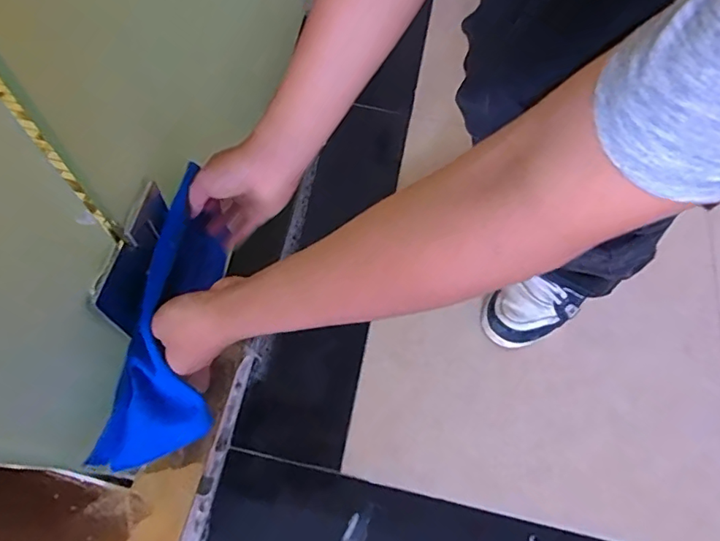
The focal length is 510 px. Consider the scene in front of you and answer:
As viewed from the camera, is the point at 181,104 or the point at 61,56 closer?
the point at 61,56

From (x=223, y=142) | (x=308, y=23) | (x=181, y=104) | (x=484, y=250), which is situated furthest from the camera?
(x=223, y=142)

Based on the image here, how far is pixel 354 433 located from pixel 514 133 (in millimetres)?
548

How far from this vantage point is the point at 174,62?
537mm

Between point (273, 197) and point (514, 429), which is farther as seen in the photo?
point (514, 429)

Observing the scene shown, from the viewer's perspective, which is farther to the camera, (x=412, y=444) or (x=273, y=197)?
(x=412, y=444)

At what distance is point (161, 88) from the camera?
0.540 metres

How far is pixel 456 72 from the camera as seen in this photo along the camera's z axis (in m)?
0.863

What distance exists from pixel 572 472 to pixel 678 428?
0.602ft

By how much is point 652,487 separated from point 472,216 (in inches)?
26.23

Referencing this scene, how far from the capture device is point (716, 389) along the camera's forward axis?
2.622 feet

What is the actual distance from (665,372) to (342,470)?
499 millimetres

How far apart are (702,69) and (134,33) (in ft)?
1.636

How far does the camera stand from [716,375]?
0.805m

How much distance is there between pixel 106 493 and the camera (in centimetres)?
53.6

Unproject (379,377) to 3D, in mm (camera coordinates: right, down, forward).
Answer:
(25, 147, 727)

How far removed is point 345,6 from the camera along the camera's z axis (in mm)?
360

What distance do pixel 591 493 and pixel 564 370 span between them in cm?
16.1

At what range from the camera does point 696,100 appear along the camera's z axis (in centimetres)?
16.5

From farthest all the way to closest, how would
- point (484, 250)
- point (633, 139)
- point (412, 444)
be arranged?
point (412, 444)
point (484, 250)
point (633, 139)

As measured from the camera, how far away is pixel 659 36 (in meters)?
0.172

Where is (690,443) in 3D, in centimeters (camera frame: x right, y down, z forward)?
(46.1, 24.0, 76.2)

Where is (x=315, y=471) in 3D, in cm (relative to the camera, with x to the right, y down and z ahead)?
(-6.0, 26.1, 68.8)
